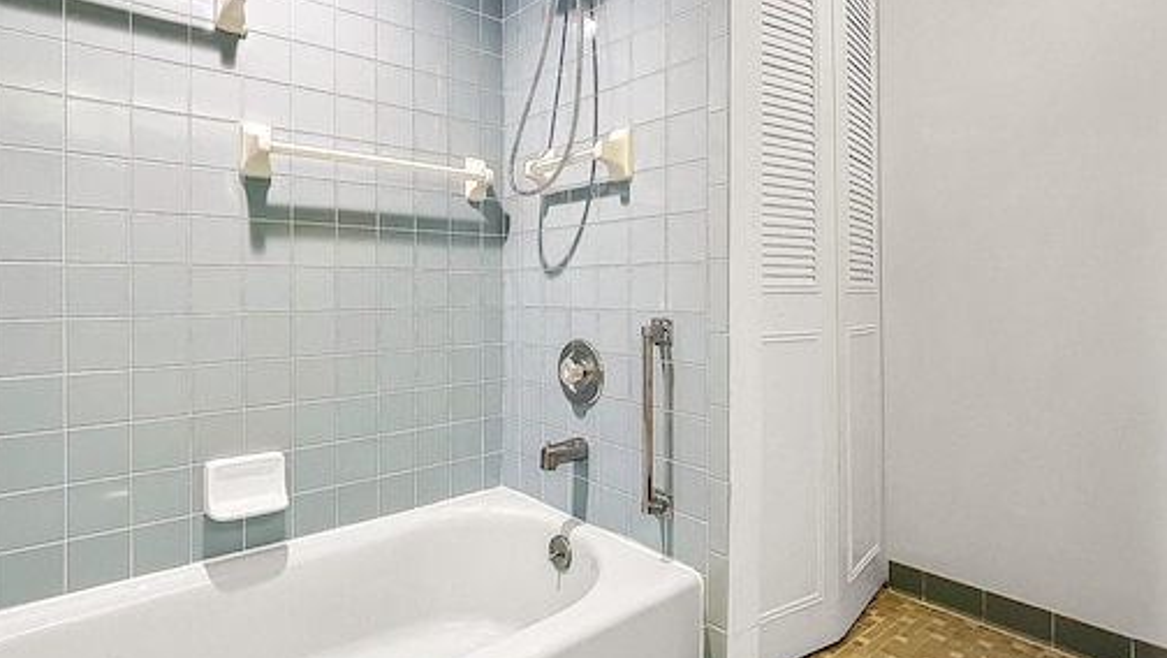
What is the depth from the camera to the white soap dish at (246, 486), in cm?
155.1
